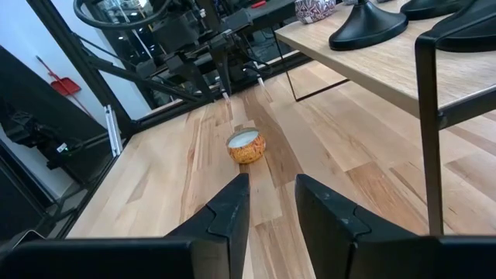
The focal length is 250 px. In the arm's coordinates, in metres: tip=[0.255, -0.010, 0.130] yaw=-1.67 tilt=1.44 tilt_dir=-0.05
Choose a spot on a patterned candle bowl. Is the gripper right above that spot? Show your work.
Patterned candle bowl: at (245, 143)
Where the gripper would land: below the picture
Gap right in the picture ≈ -0.066 m
Gap up in the picture ≈ 0.253 m
Picture right, in the arm's axes = (cos(yaw), sin(yaw)) = (cos(-1.67), sin(-1.67)) = (-0.099, -0.995)
Picture up, in the arm's axes = (-sin(yaw), cos(yaw)) = (0.995, -0.099)
Move = gap right × picture right + gap up × picture up = -0.066 × (-0.099, -0.995) + 0.253 × (0.995, -0.099) = (0.258, 0.041) m
Target = tip + move = (0.255, -0.010) + (0.258, 0.041) = (0.513, 0.031) m
Length of the move = √(0.258² + 0.041²) = 0.261 m
Lined up (within 0.02 m)? 0.261 ≥ 0.02, so no
